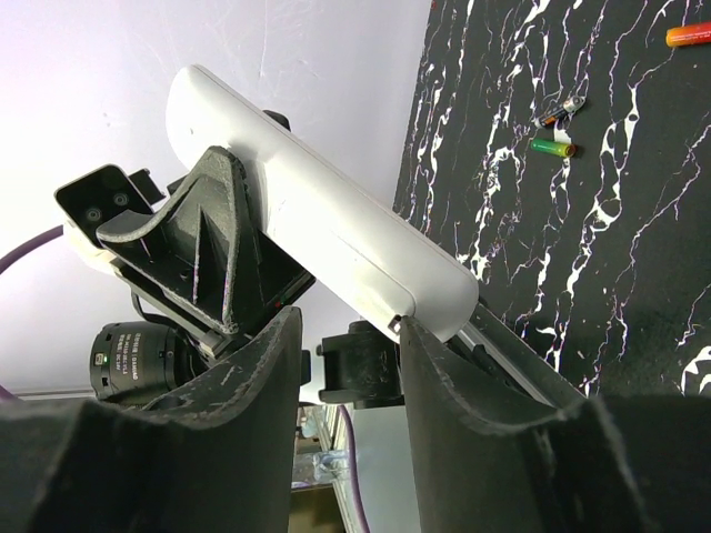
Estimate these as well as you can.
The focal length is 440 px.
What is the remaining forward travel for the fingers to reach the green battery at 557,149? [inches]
9

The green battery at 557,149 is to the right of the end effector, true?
Yes

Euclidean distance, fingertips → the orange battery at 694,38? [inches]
11

